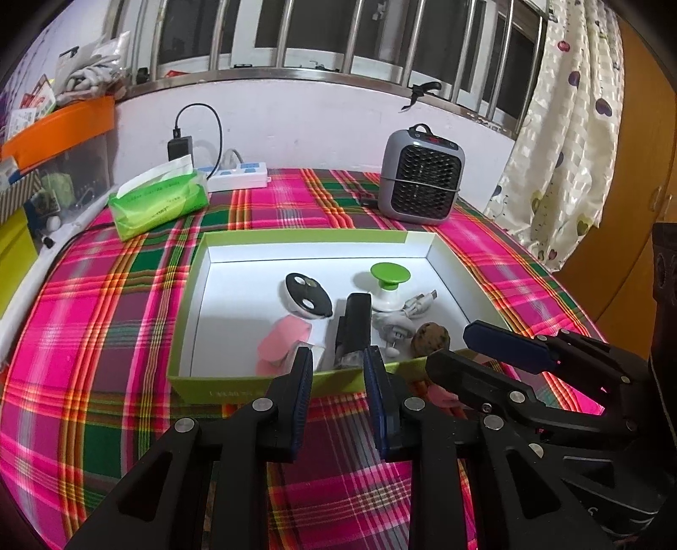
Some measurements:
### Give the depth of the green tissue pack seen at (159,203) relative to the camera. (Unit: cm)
26.1 cm

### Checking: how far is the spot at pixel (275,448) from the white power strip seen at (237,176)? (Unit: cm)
40.7 cm

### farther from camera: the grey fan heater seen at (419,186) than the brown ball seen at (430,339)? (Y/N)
Y

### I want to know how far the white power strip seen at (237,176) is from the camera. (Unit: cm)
37.1 cm

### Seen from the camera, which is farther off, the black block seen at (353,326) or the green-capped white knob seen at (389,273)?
the green-capped white knob

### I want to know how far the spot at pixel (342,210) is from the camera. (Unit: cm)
36.2 cm

